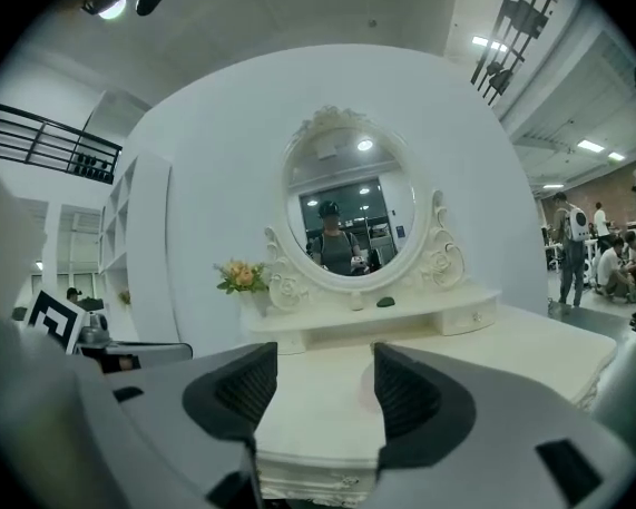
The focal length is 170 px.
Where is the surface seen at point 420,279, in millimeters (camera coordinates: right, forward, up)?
(309, 453, -71)

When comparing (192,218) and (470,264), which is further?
(192,218)

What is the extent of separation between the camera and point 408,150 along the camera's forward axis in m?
0.469

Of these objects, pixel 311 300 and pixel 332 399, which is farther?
pixel 311 300

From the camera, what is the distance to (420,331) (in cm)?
40.2

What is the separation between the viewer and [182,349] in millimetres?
151

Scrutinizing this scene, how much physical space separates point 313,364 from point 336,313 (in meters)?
0.163

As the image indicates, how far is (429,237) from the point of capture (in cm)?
44.9

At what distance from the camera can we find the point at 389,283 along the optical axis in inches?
18.75

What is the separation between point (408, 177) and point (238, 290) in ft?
2.312

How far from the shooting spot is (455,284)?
1.368 ft

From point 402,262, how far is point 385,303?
5.24 inches

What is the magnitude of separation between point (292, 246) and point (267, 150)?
43.8cm

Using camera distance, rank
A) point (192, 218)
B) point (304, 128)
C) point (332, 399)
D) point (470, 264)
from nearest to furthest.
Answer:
point (332, 399)
point (470, 264)
point (304, 128)
point (192, 218)

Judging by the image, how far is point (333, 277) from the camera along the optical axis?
51.7 cm

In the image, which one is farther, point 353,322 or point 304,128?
point 304,128

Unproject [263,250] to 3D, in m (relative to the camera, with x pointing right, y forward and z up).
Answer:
(-0.205, 0.618, 0.018)

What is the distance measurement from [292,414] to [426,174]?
0.701m

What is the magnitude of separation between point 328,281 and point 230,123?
3.202 ft

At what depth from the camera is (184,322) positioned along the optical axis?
770mm

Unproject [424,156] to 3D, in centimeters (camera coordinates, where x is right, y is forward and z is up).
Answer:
(35.3, 46.2, 33.3)

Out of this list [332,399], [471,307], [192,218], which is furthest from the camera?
[192,218]

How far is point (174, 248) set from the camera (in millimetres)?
816
